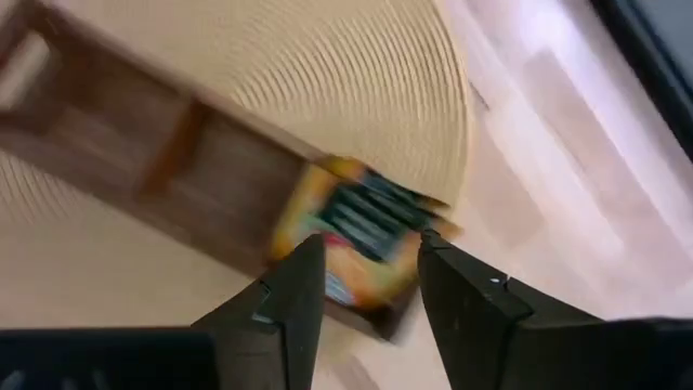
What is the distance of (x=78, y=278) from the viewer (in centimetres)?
22.9

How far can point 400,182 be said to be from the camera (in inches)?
10.33

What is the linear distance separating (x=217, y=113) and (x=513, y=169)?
22.7 centimetres

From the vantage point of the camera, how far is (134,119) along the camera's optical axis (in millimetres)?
236

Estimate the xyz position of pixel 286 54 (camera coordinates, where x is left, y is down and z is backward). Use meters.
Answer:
(0.043, -0.100, -0.254)

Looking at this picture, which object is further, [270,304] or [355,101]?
[355,101]

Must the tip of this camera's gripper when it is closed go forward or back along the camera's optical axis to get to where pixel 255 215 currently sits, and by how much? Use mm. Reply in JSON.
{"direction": "forward", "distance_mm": 136}

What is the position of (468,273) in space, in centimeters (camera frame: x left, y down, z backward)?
(-2.7, 1.7, -7.7)

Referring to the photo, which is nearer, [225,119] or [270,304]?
[270,304]

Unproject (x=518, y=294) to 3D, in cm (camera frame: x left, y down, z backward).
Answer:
(-3.3, 1.9, -6.7)

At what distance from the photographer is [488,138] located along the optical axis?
275 mm

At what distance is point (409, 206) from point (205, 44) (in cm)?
18.1

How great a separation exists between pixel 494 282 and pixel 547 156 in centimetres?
25.1

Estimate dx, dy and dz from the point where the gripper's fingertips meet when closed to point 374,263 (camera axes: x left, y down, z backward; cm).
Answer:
(-0.5, 1.9, -8.2)

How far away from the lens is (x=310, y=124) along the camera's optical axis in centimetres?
25.4

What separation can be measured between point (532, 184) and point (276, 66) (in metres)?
0.22

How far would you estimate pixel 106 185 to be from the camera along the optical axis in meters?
0.23

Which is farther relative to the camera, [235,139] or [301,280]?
[235,139]

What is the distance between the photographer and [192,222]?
0.786 ft

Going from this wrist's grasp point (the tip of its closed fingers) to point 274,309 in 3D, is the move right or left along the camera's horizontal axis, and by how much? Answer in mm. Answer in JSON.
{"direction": "left", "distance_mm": 23}

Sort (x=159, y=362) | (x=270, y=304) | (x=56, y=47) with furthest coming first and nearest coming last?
(x=56, y=47) → (x=270, y=304) → (x=159, y=362)

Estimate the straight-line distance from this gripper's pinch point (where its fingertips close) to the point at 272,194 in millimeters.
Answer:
151

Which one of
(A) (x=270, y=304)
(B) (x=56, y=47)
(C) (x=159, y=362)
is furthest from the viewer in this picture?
(B) (x=56, y=47)

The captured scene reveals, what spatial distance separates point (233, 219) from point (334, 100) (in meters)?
0.11

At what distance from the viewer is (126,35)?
23.7 centimetres

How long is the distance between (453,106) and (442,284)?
0.21 m

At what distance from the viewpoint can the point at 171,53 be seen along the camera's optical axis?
241mm
